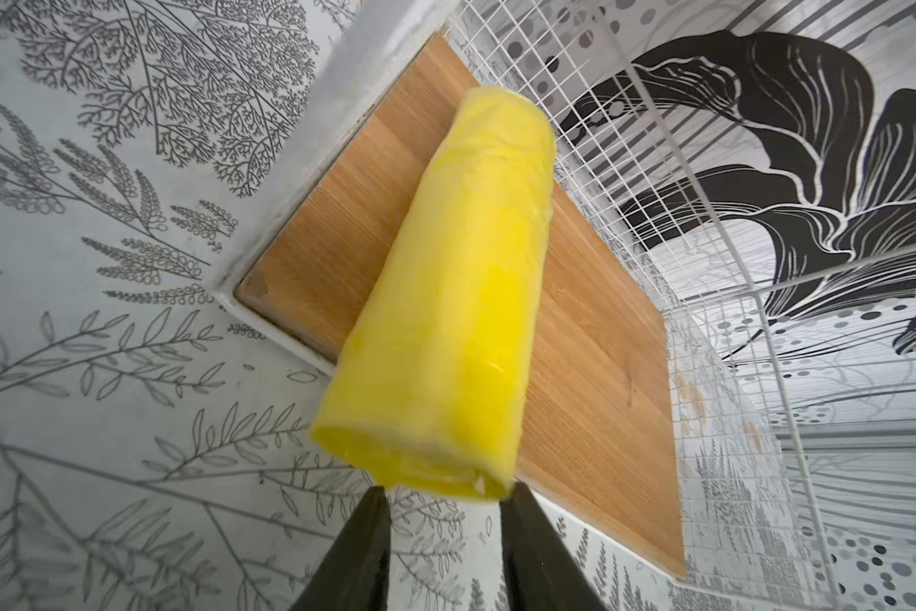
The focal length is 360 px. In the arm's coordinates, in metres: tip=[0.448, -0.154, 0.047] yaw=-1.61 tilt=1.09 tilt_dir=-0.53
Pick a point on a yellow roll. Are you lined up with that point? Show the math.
Yellow roll: at (448, 366)
Where the gripper would land if lowered straight down: (442, 498)
Gap right in the picture ≈ -0.015 m
Gap up in the picture ≈ 0.027 m
Picture right, in the arm's axes = (cos(yaw), sin(yaw)) = (cos(-1.61), sin(-1.61)) = (-0.039, -0.999)
Picture up, in the arm's axes = (-sin(yaw), cos(yaw)) = (0.999, -0.039)
Move = gap right × picture right + gap up × picture up = -0.015 × (-0.039, -0.999) + 0.027 × (0.999, -0.039) = (0.028, 0.014) m
New position = tip + move = (0.448, -0.154) + (0.028, 0.014) = (0.476, -0.140) m
Distance to move = √(0.028² + 0.014²) = 0.031 m
Lined up (within 0.02 m)? 0.031 ≥ 0.02, so no
